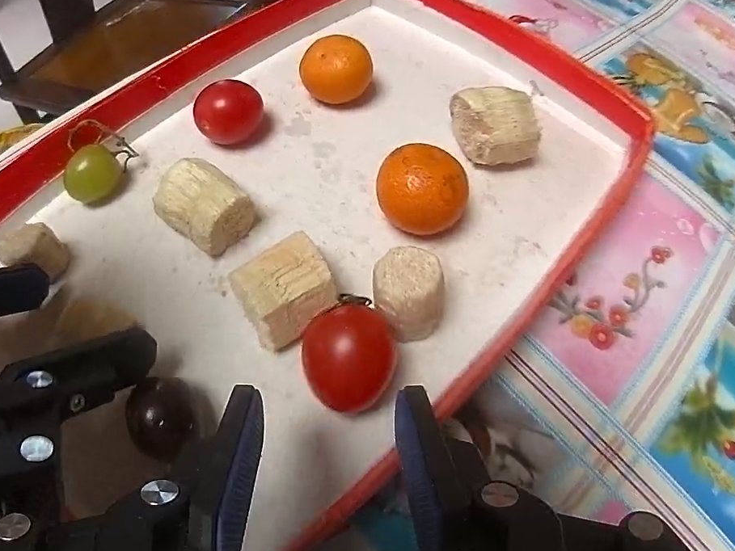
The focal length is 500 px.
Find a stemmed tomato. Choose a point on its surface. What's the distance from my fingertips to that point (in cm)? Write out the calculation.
Where the fingertips would meet: pixel (326, 407), depth ≈ 12.9 cm
Stemmed tomato: pixel (349, 358), depth ≈ 13.8 cm
Forward = object depth − fingertip depth = 13.8 − 12.9 = 0.9 cm
Right of the fingertips ≈ 0.7 cm
Down from the fingertips ≈ -1.2 cm
Distance = √(forward² + right² + down²) = √(0.9² + 0.7² + (-1.2)²) = 1.7 cm
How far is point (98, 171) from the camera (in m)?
0.199
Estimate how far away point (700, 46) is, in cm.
29.1
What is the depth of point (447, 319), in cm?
17.4
